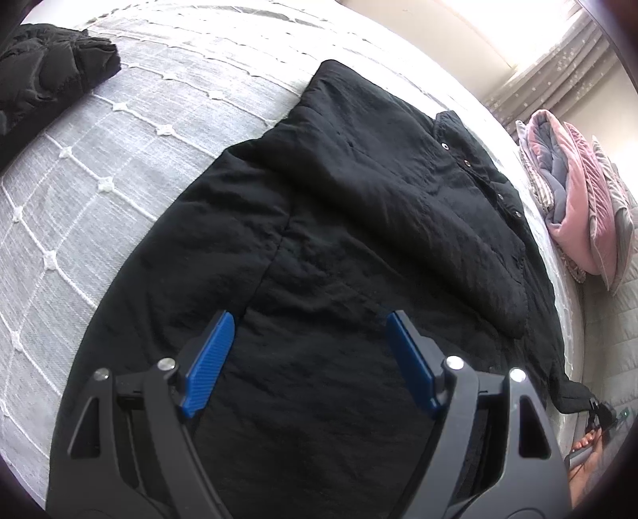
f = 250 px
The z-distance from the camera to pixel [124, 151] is 0.148 m.
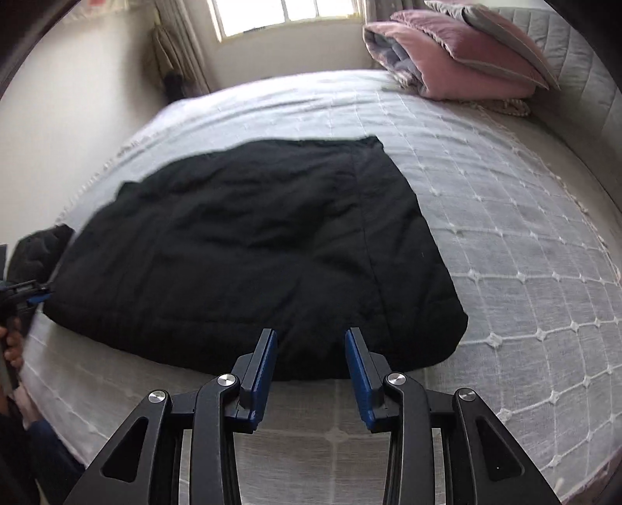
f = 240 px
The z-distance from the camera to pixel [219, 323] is 0.166 m.
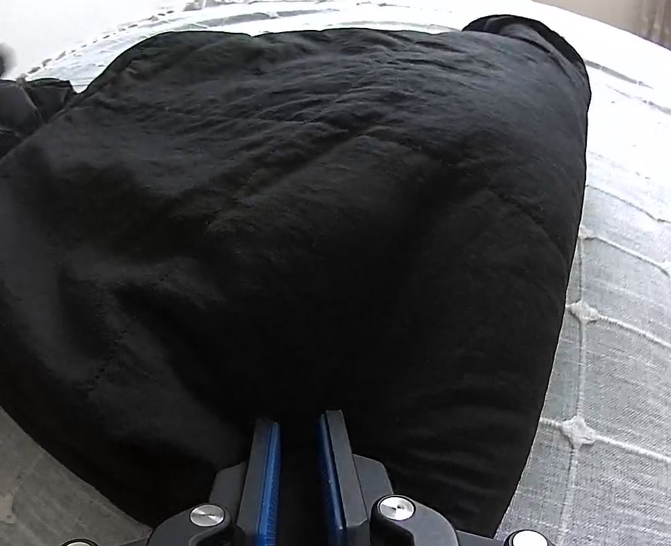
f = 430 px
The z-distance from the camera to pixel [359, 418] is 0.106 m.
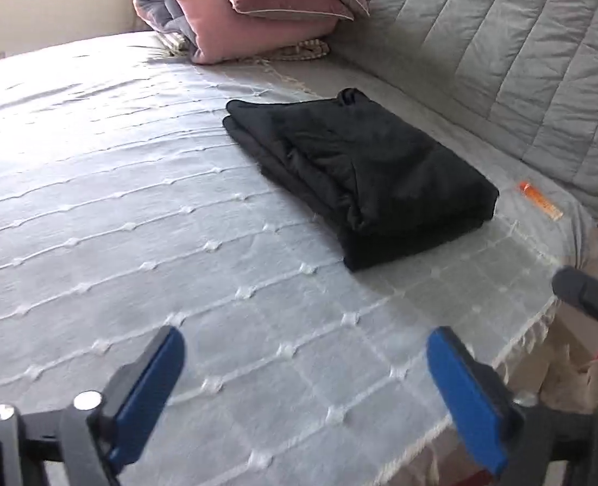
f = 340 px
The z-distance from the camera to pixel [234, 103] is 0.520 m.
